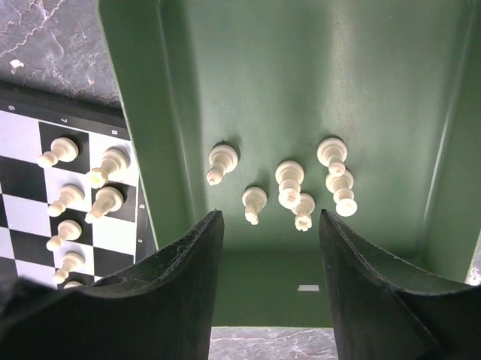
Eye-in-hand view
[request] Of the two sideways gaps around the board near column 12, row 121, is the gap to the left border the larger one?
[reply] no
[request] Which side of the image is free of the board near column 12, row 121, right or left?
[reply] right
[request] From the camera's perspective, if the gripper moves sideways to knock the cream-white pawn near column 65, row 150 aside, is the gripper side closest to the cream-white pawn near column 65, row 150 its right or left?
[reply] left
